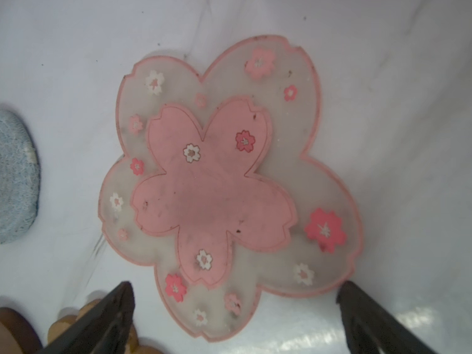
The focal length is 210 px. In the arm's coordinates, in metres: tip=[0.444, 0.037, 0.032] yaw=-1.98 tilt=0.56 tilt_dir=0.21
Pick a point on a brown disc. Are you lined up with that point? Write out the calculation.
Brown disc: pixel (2, 342)
Spot straight below the gripper: (243, 275)
Error right in the picture ≈ -0.209 m
Error up in the picture ≈ -0.083 m
Picture right, in the arm's axes = (cos(yaw), sin(yaw)) = (cos(-1.98), sin(-1.98)) = (-0.398, -0.917)
Picture up, in the arm's axes = (-sin(yaw), cos(yaw)) = (0.917, -0.398)
Move = error right × picture right + error up × picture up = -0.209 × (-0.398, -0.917) + (-0.083) × (0.917, -0.398) = (0.007, 0.225) m
Target = tip + move = (0.444, 0.037) + (0.007, 0.225) = (0.451, 0.262) m
Distance to move = √(0.007² + 0.225²) = 0.225 m
Lined up (within 0.02 m)? 0.225 ≥ 0.02, so no
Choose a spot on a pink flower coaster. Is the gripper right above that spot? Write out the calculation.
Pink flower coaster: pixel (222, 207)
Spot straight below the gripper: (243, 275)
Error right in the picture ≈ -0.012 m
Error up in the picture ≈ 0.034 m
Picture right, in the arm's axes = (cos(yaw), sin(yaw)) = (cos(-1.98), sin(-1.98)) = (-0.398, -0.917)
Picture up, in the arm's axes = (-sin(yaw), cos(yaw)) = (0.917, -0.398)
Move = error right × picture right + error up × picture up = -0.012 × (-0.398, -0.917) + 0.034 × (0.917, -0.398) = (0.036, -0.003) m
Target = tip + move = (0.444, 0.037) + (0.036, -0.003) = (0.480, 0.034) m
Distance to move = √(0.036² + (-0.003)²) = 0.036 m
Lined up (within 0.02 m)? 0.036 ≥ 0.02, so no
